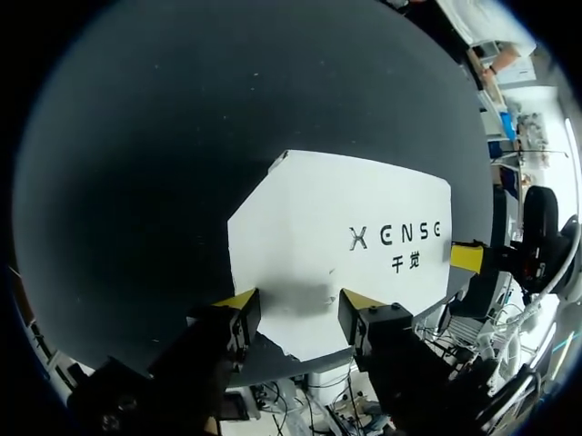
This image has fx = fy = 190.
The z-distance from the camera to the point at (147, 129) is 104 mm.
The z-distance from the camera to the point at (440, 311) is 1111 mm.
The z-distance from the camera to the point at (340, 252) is 125 mm.
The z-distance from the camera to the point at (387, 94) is 180 mm.
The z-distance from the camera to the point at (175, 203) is 122 mm.
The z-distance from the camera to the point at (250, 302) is 103 mm.
